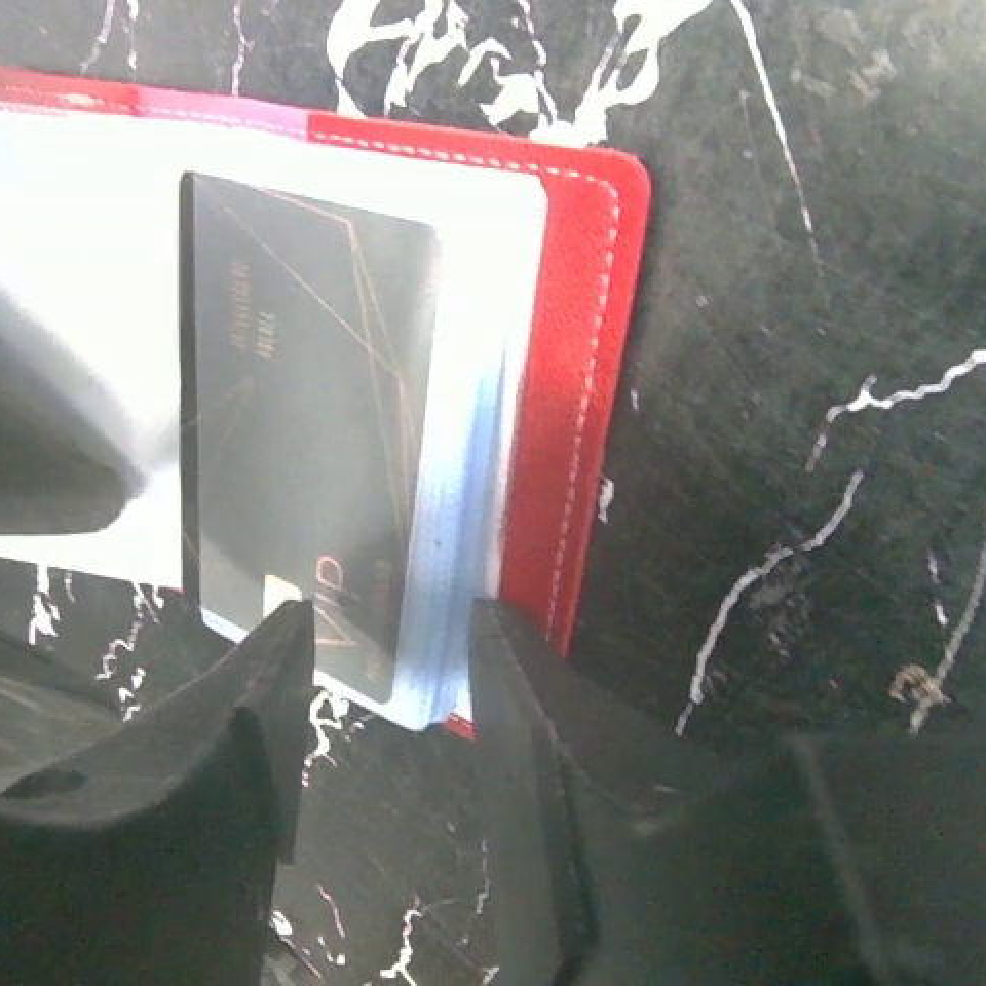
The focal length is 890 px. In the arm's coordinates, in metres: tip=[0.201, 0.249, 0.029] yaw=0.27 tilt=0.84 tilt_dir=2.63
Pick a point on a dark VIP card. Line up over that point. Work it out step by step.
Dark VIP card: at (307, 272)
Where the gripper would land: (397, 612)
Gap right in the picture ~ -0.014 m
Gap up in the picture ~ 0.056 m
Picture right, in the arm's axes = (cos(yaw), sin(yaw)) = (cos(0.27), sin(0.27)) = (0.964, 0.267)
Picture up, in the arm's axes = (-sin(yaw), cos(yaw)) = (-0.267, 0.964)
Move = gap right * picture right + gap up * picture up = -0.014 * (0.964, 0.267) + 0.056 * (-0.267, 0.964) = (-0.028, 0.050) m
New position = tip + move = (0.201, 0.249) + (-0.028, 0.050) = (0.173, 0.299) m
Distance to move = sqrt((-0.028)**2 + 0.050**2) = 0.057 m
Lined up before the move (within 0.02 m)? 0.057 >= 0.02, so no
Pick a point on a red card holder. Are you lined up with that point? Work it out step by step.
Red card holder: at (596, 179)
Where the gripper would land: (397, 612)
Gap right in the picture ~ 0.028 m
Gap up in the picture ~ 0.068 m
Picture right, in the arm's axes = (cos(yaw), sin(yaw)) = (cos(0.27), sin(0.27)) = (0.964, 0.267)
Picture up, in the arm's axes = (-sin(yaw), cos(yaw)) = (-0.267, 0.964)
Move = gap right * picture right + gap up * picture up = 0.028 * (0.964, 0.267) + 0.068 * (-0.267, 0.964) = (0.009, 0.073) m
New position = tip + move = (0.201, 0.249) + (0.009, 0.073) = (0.210, 0.322) m
Distance to move = sqrt(0.009**2 + 0.073**2) = 0.074 m
Lined up (within 0.02 m)? 0.074 >= 0.02, so no
